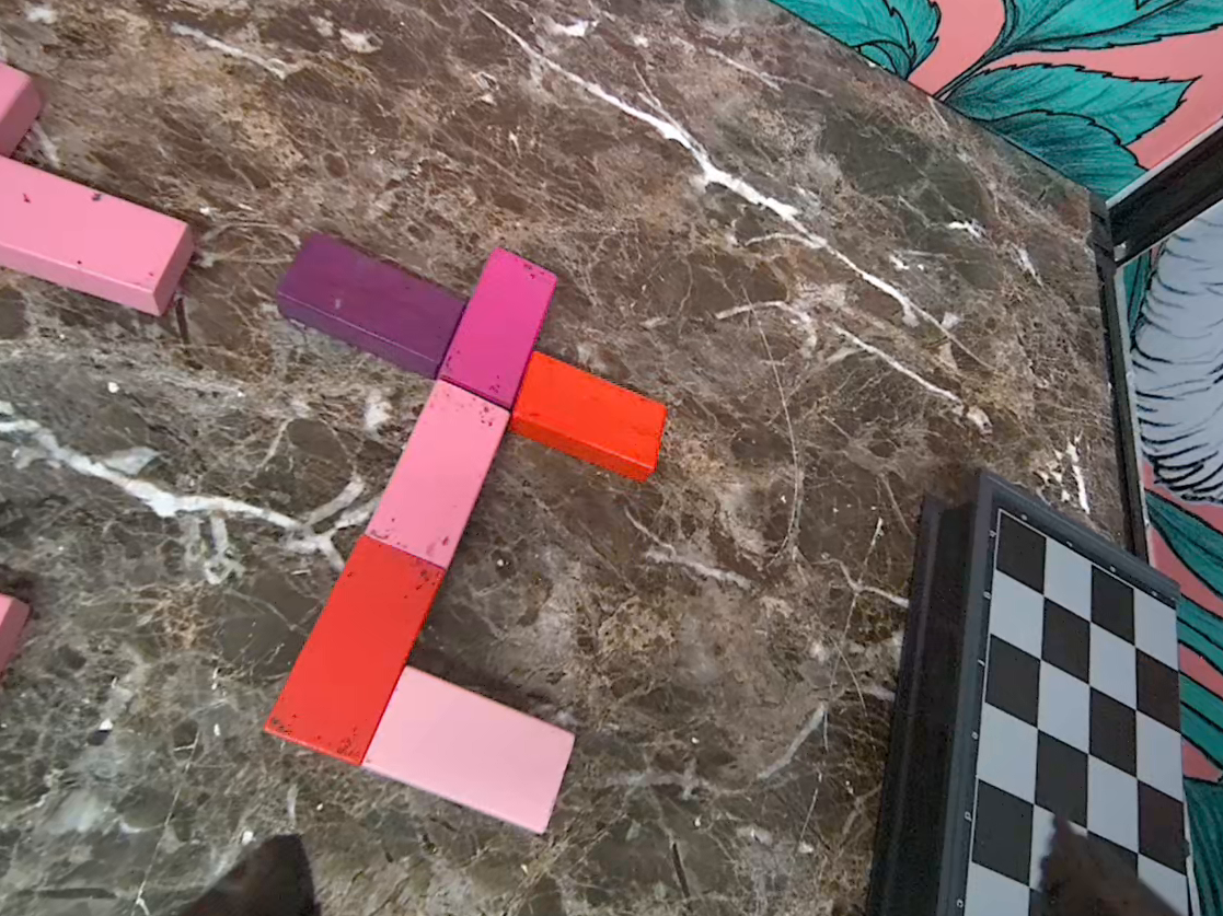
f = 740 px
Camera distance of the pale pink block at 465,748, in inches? 9.2 in
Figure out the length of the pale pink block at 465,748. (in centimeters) 6.0 cm
